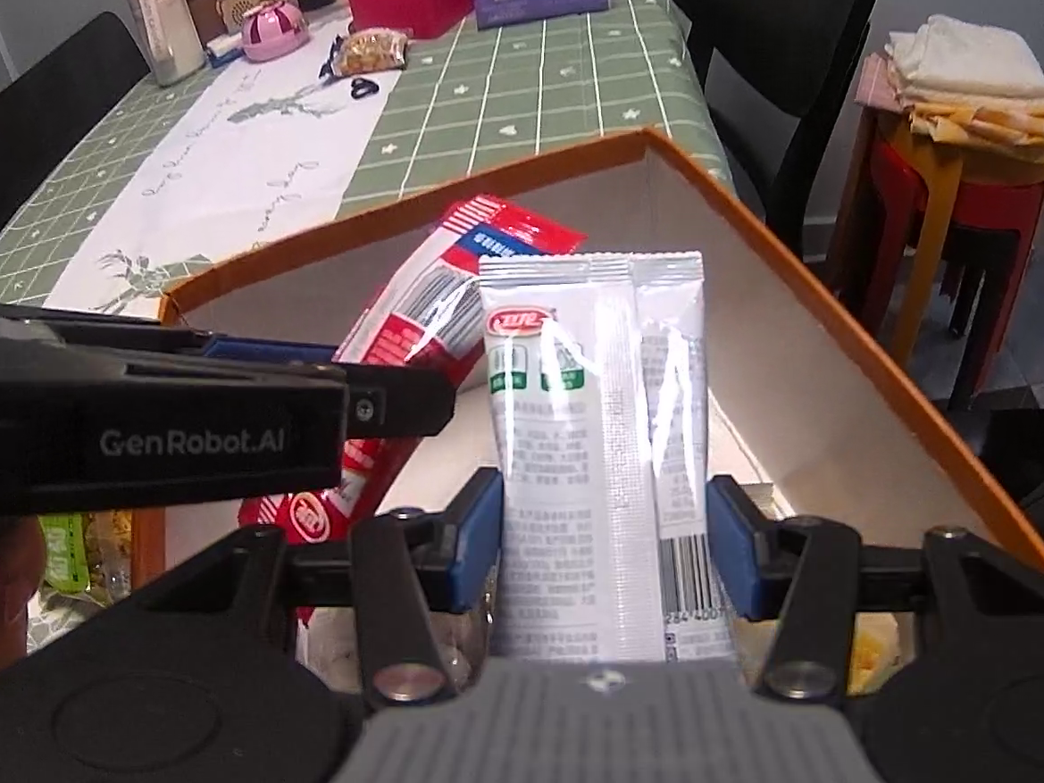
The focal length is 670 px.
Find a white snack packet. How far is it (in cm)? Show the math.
Position in the image: (605, 443)
Edges: (499, 462), (650, 457)
Size in the image = sqrt((650 - 499)**2 + (462 - 457)**2) = 151 px
Actual size ~ 3.3 cm
Distance = focal length * actual size / size in the image = 670 * 3.3 / 151 = 14.6 cm
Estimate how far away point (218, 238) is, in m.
0.451
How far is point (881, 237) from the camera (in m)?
0.946
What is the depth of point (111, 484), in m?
0.072
